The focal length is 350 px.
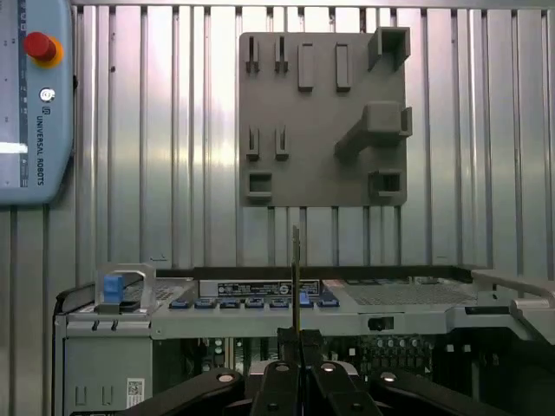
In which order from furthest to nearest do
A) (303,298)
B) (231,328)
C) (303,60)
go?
(303,60), (303,298), (231,328)

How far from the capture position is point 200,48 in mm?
433

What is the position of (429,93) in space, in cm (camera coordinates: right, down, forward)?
(19.7, -15.4, 43.8)

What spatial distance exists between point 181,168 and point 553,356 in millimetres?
417

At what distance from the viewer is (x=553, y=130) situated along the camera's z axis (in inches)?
17.28

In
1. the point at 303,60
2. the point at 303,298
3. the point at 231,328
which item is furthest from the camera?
the point at 303,60

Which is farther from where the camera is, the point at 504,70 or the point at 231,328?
the point at 504,70

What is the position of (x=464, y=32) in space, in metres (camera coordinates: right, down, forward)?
(0.245, -0.235, 0.442)

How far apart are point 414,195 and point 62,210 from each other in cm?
43.9

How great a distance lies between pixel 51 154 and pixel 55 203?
6.5cm

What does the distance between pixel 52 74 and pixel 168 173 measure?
0.170 meters

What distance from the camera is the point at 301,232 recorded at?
428 millimetres

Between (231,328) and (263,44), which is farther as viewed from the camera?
(263,44)

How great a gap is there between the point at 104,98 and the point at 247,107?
180mm

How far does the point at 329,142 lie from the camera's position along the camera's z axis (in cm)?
42.6

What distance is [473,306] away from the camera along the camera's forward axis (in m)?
0.278

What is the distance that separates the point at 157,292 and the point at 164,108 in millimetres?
228

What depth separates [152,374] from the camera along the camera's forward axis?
25.7cm

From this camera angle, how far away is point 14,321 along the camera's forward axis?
1.358ft

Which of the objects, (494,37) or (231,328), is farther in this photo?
(494,37)

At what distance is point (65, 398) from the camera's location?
0.254 meters

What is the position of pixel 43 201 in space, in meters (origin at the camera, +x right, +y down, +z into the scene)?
(-0.267, -0.013, 0.391)

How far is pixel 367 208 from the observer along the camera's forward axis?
432 mm
